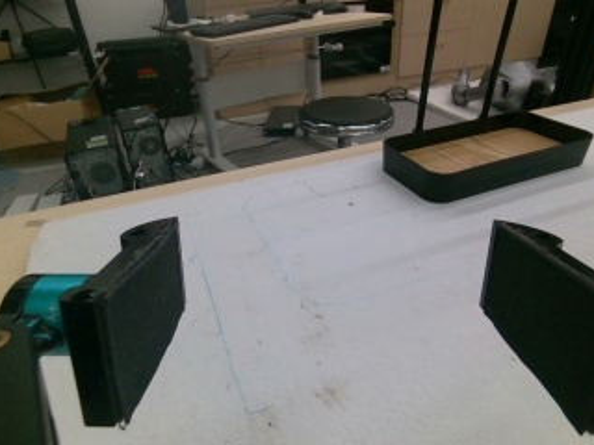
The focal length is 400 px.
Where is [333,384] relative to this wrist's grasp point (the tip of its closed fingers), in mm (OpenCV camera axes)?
(11, 81, 106)

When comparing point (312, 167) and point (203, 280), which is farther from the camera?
point (312, 167)

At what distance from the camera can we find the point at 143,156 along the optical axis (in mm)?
1650

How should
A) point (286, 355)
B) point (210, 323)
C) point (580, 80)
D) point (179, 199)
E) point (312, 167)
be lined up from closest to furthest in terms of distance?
point (286, 355), point (210, 323), point (179, 199), point (312, 167), point (580, 80)

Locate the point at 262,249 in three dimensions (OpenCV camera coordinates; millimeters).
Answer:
(-28, 22, 329)

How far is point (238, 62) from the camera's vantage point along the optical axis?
94.98 inches

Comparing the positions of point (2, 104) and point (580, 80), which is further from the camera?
point (2, 104)

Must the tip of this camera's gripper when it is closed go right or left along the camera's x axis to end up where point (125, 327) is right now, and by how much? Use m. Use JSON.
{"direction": "left", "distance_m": 0.039}

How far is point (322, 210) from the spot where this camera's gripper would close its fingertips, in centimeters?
26.0

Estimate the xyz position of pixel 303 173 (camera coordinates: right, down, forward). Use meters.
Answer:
(0.007, -0.053, 0.438)

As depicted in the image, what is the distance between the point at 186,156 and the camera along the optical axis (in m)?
2.07

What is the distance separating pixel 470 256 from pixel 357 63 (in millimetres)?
2807

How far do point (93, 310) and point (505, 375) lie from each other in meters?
0.22

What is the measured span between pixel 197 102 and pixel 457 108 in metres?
1.66

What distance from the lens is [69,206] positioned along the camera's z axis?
441mm

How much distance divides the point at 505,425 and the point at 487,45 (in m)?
3.37

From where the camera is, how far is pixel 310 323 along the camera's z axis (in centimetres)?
25.8

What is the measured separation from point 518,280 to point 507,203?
31.3cm

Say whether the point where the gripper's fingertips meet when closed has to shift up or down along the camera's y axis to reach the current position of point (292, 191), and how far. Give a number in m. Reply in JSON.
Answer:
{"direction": "up", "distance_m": 0.038}

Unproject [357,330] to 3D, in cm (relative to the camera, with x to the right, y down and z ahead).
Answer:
(3.7, 6.7, 25.1)

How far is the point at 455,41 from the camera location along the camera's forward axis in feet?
9.44

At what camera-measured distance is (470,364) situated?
226mm

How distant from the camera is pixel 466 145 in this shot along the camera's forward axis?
452 mm

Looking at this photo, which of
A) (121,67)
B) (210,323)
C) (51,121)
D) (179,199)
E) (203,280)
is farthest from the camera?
(121,67)

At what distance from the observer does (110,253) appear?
1.103 ft

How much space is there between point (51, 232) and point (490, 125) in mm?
485

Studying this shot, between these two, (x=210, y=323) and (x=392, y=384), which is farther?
(x=210, y=323)
